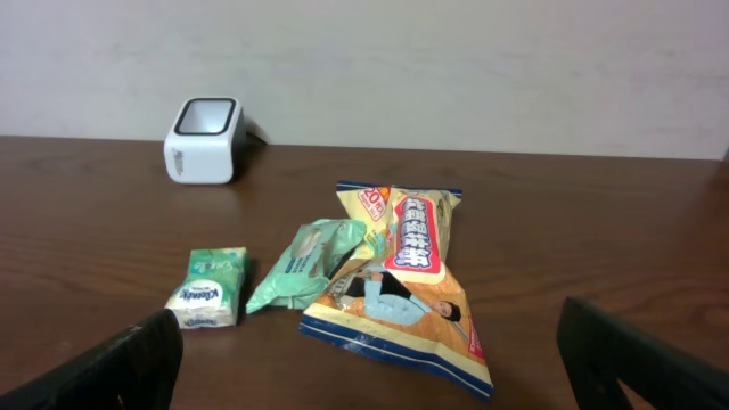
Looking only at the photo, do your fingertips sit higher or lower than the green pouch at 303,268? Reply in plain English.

In the photo, the fingertips appear lower than the green pouch at 303,268.

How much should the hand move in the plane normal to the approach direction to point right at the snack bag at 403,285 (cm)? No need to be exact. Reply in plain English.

The alignment correction needed for the snack bag at 403,285 in the end effector's frame is 3 cm right and 10 cm down.

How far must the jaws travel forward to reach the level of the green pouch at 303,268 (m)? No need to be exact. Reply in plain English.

Looking down the gripper's axis, the fingertips are behind the green pouch at 303,268 by 0.18 m.

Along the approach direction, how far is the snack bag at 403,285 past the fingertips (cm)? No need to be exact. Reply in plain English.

Only counting the approach direction, the snack bag at 403,285 is forward of the fingertip plane by 16 cm.

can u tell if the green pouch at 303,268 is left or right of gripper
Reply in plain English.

Measured against the claw, the green pouch at 303,268 lies left.

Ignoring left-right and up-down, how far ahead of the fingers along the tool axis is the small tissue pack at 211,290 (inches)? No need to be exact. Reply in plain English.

The remaining forward travel before the fingers are even with the small tissue pack at 211,290 is 6 in.

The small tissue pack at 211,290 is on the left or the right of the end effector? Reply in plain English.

With respect to the fingers, the small tissue pack at 211,290 is located on the left.

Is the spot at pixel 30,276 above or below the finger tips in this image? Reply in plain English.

The spot at pixel 30,276 appears above the finger tips in the image.

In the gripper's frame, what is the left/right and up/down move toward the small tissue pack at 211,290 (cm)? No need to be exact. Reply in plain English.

The alignment correction needed for the small tissue pack at 211,290 in the end effector's frame is 12 cm left and 11 cm down.

